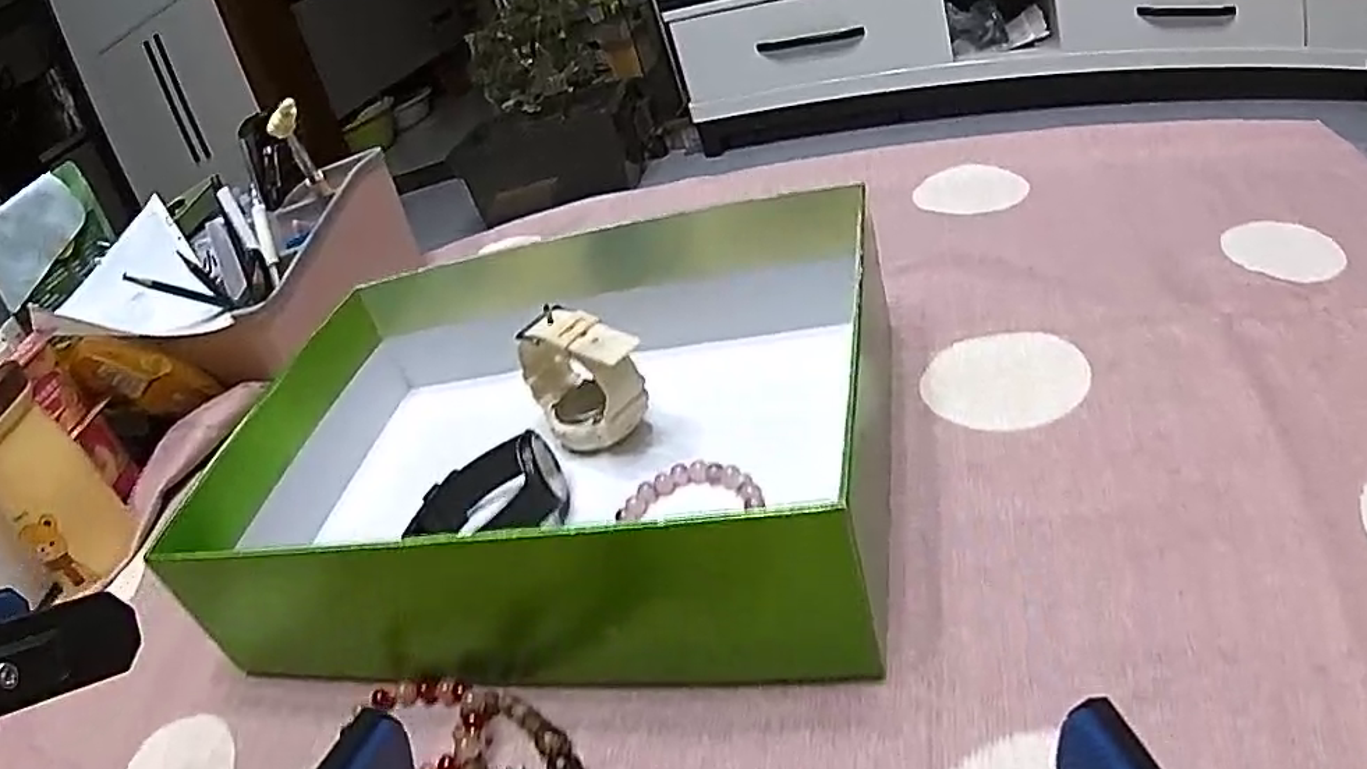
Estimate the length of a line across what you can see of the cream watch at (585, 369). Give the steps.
True size ≈ 6.5 cm
Edges: (552, 305), (622, 439)
Size in the image = √((622 - 552)² + (439 - 305)²) = 151 px
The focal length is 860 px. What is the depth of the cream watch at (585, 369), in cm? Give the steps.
Depth = focal length · true size / size in the image = 860 · 6.5 / 151 = 37.0 cm
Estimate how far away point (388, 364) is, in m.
0.449
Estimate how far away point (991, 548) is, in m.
0.285
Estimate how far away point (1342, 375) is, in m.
0.298
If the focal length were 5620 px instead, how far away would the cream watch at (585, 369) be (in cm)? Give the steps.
Depth = focal length · true size / size in the image = 5620 · 6.5 / 151 = 241.9 cm
